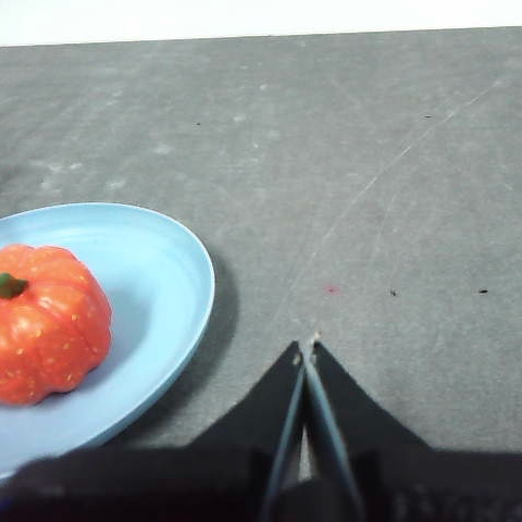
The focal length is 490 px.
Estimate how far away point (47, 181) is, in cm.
41.2
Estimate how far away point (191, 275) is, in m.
0.299
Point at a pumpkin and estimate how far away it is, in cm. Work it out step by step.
Pixel: (29, 309)
Endpoints: (30, 247), (30, 404)
Span in the image = 404 - 247 = 157 px
Physical span ≈ 7.5 cm
Depth = focal length × physical span / span in the image = 490 × 7.5 / 157 = 23.4 cm
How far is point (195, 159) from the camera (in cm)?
43.1
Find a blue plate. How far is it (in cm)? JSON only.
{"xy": [150, 265], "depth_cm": 31.5}
